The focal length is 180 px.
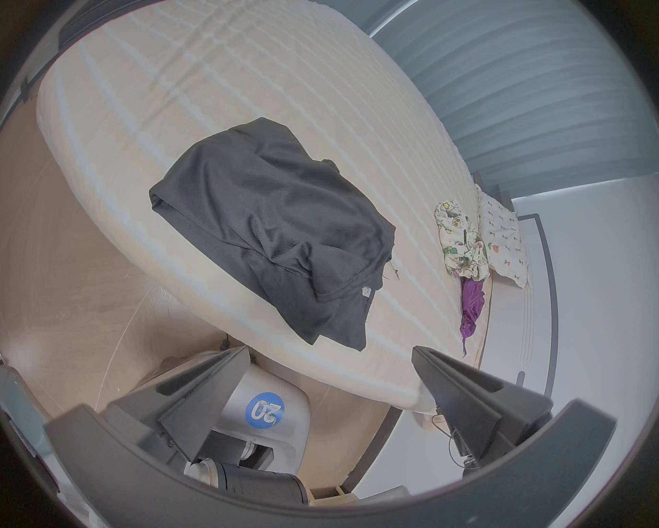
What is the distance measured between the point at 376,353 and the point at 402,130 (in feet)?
2.02

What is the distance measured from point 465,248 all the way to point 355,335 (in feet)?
1.53

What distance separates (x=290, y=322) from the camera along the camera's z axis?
0.21 m

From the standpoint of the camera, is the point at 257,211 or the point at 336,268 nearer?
the point at 257,211

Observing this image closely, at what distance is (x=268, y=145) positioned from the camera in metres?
0.18

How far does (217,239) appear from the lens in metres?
0.16

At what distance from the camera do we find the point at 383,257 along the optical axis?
0.881ft

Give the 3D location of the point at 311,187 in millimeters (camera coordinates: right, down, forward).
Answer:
(-21, -93, 207)

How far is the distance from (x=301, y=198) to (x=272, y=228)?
5.0 centimetres

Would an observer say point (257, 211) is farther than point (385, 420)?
No

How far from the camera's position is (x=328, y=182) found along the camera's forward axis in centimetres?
22.6

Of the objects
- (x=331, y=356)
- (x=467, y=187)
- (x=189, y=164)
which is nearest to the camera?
(x=189, y=164)

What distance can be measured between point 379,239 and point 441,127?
1.14 metres

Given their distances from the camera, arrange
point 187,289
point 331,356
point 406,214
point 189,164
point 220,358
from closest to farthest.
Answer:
point 220,358 < point 189,164 < point 187,289 < point 331,356 < point 406,214

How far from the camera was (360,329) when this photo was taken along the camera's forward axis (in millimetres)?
254

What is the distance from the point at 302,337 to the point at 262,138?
24.9cm

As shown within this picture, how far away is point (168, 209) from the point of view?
0.436 feet

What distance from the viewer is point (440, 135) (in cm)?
73.3

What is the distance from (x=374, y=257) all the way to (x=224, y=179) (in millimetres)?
211

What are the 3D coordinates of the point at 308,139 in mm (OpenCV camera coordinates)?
(-33, -203, 253)

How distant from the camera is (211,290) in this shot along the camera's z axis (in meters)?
0.17

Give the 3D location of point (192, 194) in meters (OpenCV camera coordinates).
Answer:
(-0.136, -0.069, 0.143)

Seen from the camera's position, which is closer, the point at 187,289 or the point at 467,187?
the point at 187,289
